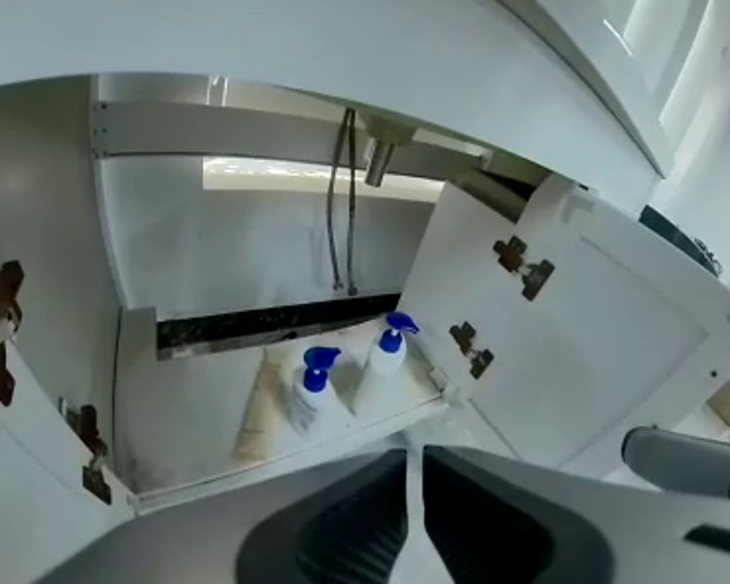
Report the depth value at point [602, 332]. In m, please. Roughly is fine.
0.29
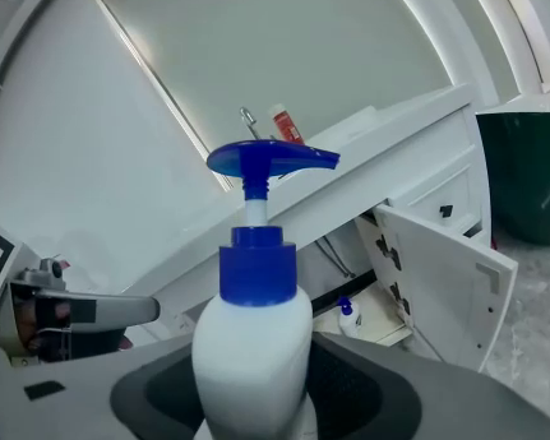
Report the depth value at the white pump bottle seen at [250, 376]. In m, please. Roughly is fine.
0.06
